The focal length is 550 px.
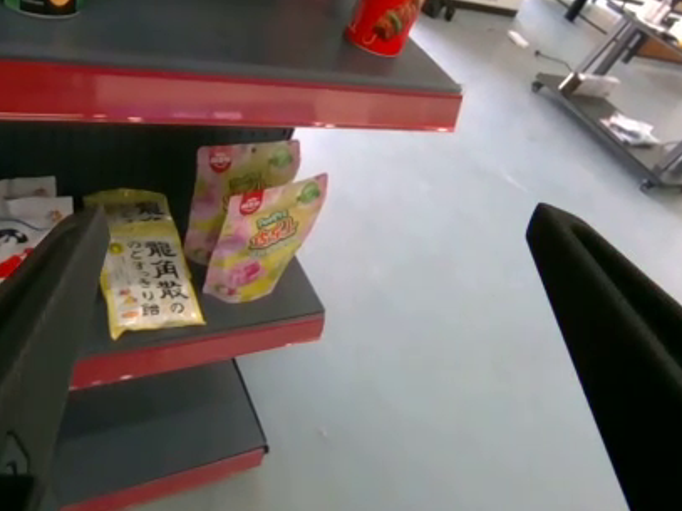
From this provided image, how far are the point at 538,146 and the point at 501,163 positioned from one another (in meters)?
0.387

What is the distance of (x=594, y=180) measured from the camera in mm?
2872

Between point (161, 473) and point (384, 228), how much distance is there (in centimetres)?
120.4

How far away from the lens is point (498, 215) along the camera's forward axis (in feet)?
7.692

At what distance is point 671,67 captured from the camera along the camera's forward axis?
15.044ft

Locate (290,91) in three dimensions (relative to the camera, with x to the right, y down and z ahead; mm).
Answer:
(-45, -144, 480)

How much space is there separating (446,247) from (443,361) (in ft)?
1.670

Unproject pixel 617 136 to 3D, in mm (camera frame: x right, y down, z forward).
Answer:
(1485, -649, 3170)

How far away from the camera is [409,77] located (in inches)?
22.51

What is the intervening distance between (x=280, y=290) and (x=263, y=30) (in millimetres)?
467

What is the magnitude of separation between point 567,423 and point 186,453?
3.893 feet

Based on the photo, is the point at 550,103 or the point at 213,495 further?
the point at 550,103

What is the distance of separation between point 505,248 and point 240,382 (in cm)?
134.1

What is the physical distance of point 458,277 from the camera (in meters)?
1.994

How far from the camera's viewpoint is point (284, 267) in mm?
879

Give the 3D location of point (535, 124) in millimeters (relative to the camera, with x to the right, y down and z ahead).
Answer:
(1015, -693, 3039)

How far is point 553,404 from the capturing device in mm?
1772

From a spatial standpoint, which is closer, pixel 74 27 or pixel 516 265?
pixel 74 27

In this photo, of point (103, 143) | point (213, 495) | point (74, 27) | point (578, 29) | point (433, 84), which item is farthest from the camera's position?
point (578, 29)

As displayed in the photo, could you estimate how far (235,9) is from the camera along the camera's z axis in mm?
543

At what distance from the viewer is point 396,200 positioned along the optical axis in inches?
84.36

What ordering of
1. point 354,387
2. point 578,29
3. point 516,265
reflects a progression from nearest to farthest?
point 354,387
point 516,265
point 578,29

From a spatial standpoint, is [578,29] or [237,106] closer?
[237,106]
